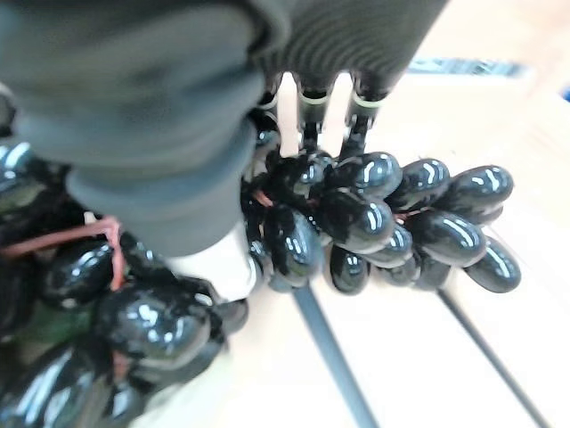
(1) What's the depth of the surface at (194,374) in this frame? Answer in meters. Leave out the unit.
Solution: 0.071
(2) Compute the depth of the surface at (305,41) in camera coordinates. Answer in meters. Leave out the unit.
Solution: 0.045
(3) the camera and the surface at (52,173) less than 0.061 metres apart? Return a boolean.
Solution: False
(4) Give me the range from the camera to the surface at (267,63). Answer in meters. Leave out the unit.
Solution: 0.050
(5) Tell me which of the surface at (20,337) and the surface at (209,185) is more distant from the lens.
Solution: surface at (20,337)
(6) Calculate the distance from the surface at (267,63) to the surface at (305,41). Answer in meters. Leave out the unit.
Solution: 0.008
(7) Find the distance between the surface at (25,381) and the camera. Answer in meters. Leave out the unit.
Solution: 0.055
